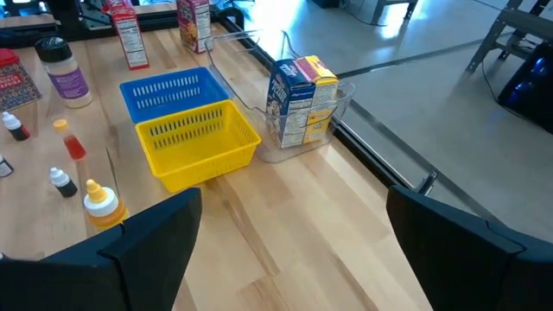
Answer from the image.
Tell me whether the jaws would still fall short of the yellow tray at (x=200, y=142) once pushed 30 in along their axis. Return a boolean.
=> False
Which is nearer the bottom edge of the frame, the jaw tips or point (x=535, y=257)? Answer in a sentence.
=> Point (x=535, y=257) is nearer the bottom of the frame than the jaw tips.
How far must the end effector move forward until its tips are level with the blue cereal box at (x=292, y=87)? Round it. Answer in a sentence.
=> The remaining forward travel before the fingers are even with the blue cereal box at (x=292, y=87) is 12 in.
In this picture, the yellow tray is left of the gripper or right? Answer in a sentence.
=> From the hand's current position, the yellow tray is to the left.
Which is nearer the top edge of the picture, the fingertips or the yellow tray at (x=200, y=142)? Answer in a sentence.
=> The yellow tray at (x=200, y=142) is closer to the top edge than the fingertips.
